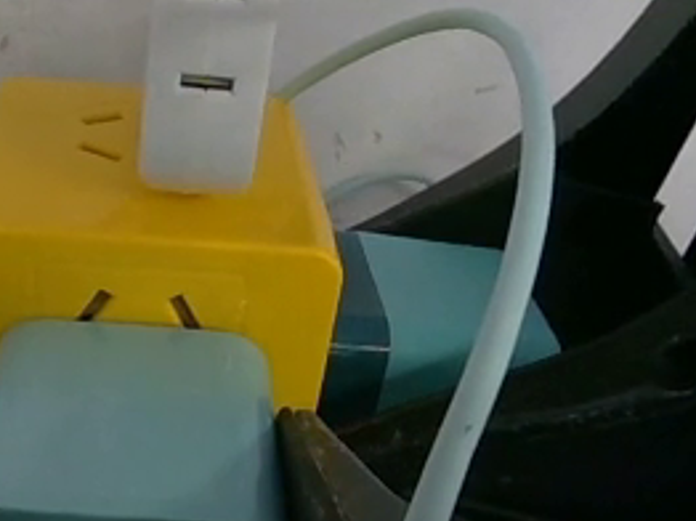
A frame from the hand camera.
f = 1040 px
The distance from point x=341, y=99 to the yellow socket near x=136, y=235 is 0.150 metres.
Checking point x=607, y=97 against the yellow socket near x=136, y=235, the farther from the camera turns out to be point x=607, y=97.
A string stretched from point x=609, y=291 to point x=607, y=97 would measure 0.038 metres.
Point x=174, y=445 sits 0.125 metres from the camera.
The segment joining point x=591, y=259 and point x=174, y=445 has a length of 0.114 metres.
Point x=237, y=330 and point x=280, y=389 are 0.013 metres apart.
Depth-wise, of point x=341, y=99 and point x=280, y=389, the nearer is point x=280, y=389.
